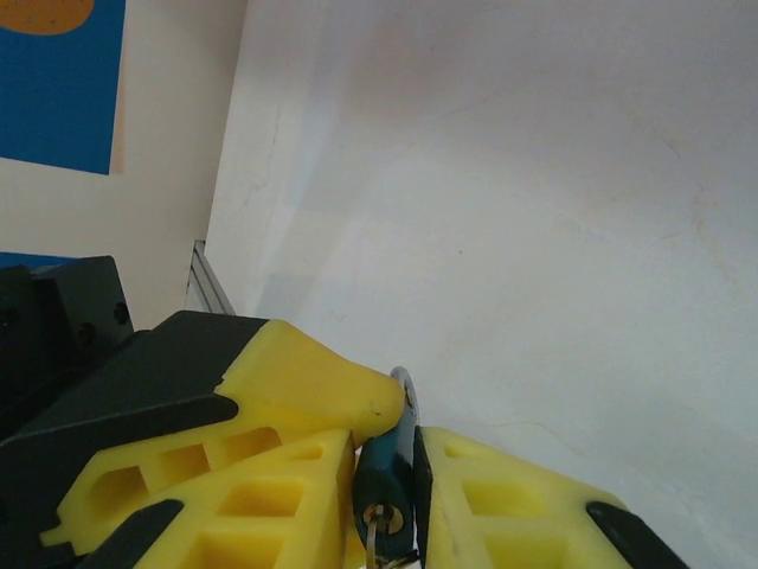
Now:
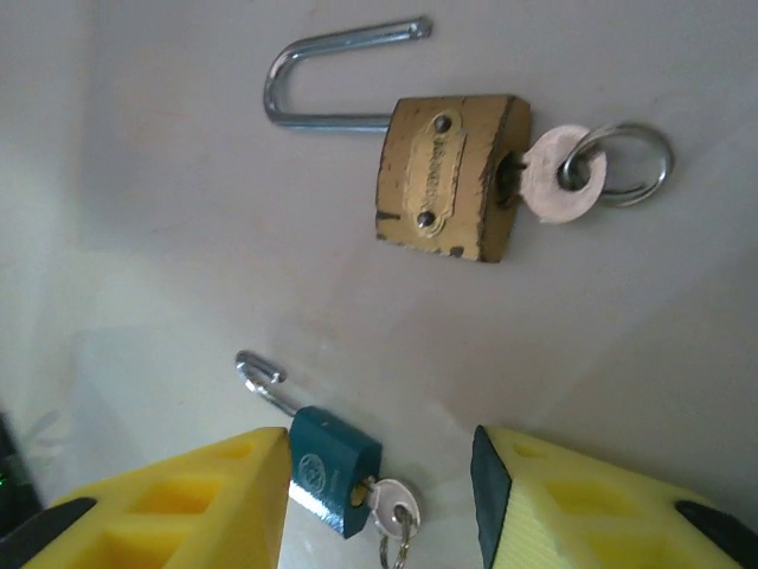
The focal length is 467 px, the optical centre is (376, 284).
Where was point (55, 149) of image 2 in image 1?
[338, 75]
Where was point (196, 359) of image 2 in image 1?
[487, 209]
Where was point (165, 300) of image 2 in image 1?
[456, 168]
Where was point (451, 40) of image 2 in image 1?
out of view
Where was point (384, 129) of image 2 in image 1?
out of view
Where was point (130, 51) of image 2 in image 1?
out of view
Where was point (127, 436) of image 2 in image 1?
[384, 297]
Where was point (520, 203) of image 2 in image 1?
out of view
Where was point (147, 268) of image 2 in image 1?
[438, 146]
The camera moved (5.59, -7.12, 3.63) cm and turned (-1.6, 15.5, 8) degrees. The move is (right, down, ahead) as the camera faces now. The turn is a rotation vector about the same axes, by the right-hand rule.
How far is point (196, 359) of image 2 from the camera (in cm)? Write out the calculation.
In image 1: (487, 209)
Lens distortion: small
With the camera's turn undone = (487, 209) rotated by (1.6, -15.5, -8) degrees = (347, 192)
Parallax in y = 192 - 359 = -167 px
Pixels from centre = 192 - 284 = -92 px
Depth = (focal length · move down - pixels from centre · move ahead) / parallax = (467 · (-7.12) - (-92) · 3.63) / (-167) = (-3325.04 - (-333.96)) / (-167) = -2991.08 / (-167) = 17.9 cm
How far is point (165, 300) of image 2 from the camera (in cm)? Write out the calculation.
In image 1: (456, 168)
Lens distortion: small
With the camera's turn undone = (456, 168) rotated by (1.6, -15.5, -8) degrees = (311, 153)
Parallax in y = 153 - 300 = -147 px
Pixels from centre = 153 - 284 = -131 px
Depth = (focal length · move down - pixels from centre · move ahead) / parallax = (467 · (-7.12) - (-131) · 3.63) / (-147) = (-3325.04 - (-475.53)) / (-147) = -2849.51 / (-147) = 19.4 cm
